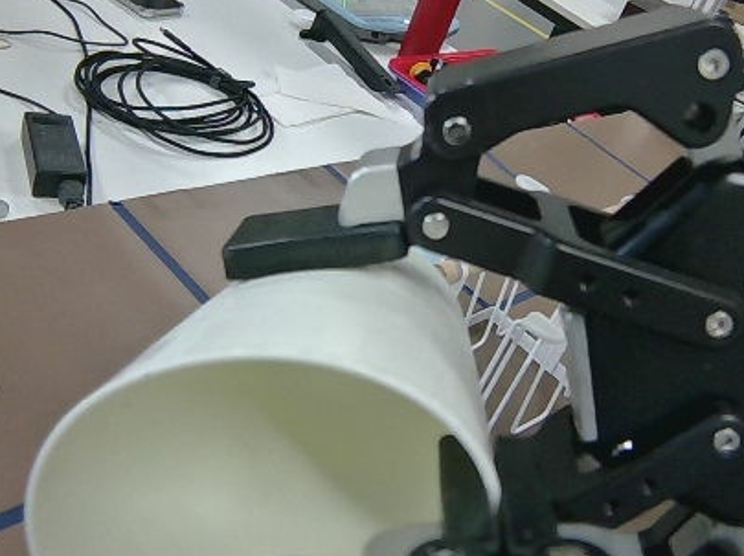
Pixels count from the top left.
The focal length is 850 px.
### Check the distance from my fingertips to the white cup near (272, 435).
6.4 centimetres

